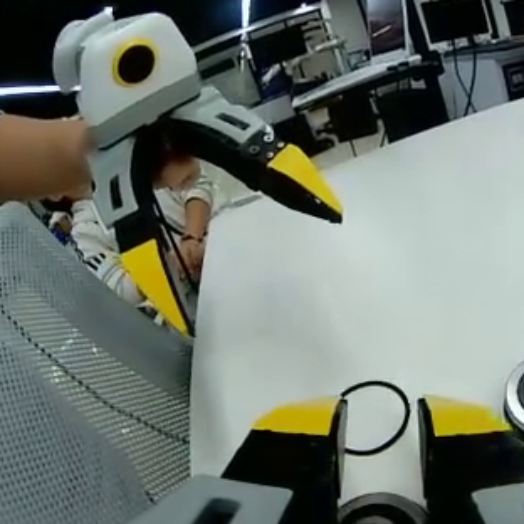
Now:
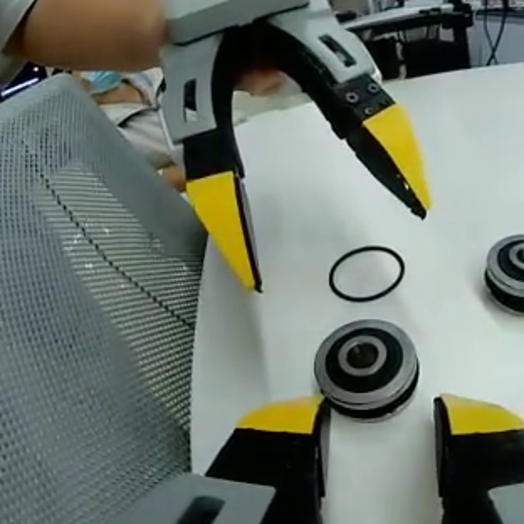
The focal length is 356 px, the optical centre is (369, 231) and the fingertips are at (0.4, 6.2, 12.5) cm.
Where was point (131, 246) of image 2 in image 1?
[116, 386]
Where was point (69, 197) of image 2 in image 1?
[45, 338]
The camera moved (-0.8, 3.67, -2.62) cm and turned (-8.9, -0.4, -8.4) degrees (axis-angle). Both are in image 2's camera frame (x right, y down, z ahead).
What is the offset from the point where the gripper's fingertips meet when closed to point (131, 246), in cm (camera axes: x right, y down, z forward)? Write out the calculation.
In image 1: (116, 386)
Lens distortion: too large to triangulate
Depth ≈ 20.2 cm
Right of the camera ≈ -16.1 cm
Down from the camera ≈ 1.0 cm
Offset = (right, down, depth) - fingertips = (-16.1, 1.0, 20.2) - (0.4, 6.2, 12.5) = (-16.5, -5.2, 7.7) cm
Would closing now pinch that exact spot? no
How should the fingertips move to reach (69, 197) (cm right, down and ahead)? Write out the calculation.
In image 1: (45, 338)
Lens distortion: too large to triangulate
Depth ≈ 16.4 cm
Right of the camera ≈ -18.9 cm
Down from the camera ≈ -2.1 cm
Offset = (right, down, depth) - fingertips = (-18.9, -2.1, 16.4) - (0.4, 6.2, 12.5) = (-19.3, -8.3, 3.9) cm
Would closing now pinch that exact spot? no
